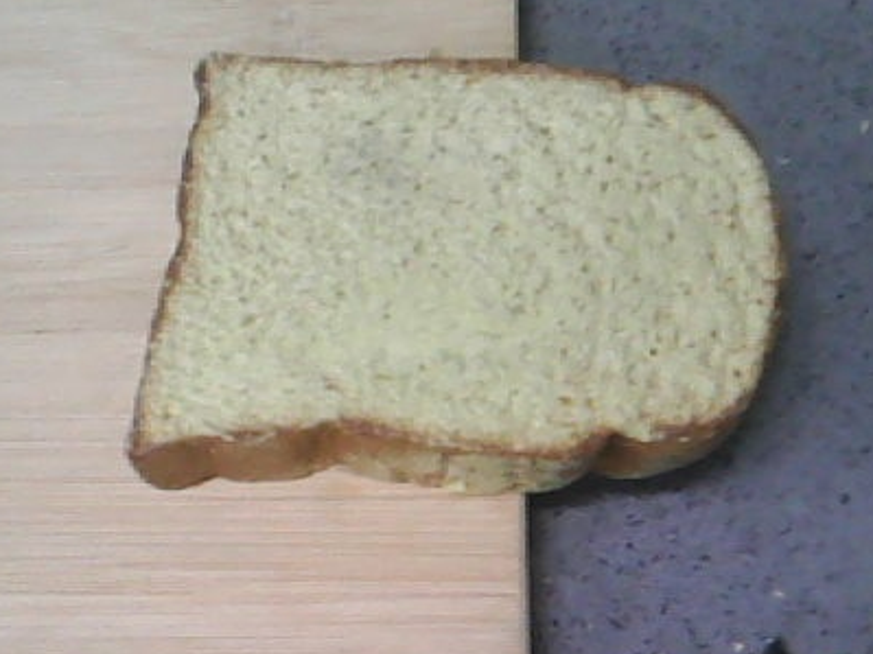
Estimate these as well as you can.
In reality, the bread is 0.139 meters wide.
The camera depth at the bread is 0.244 meters.
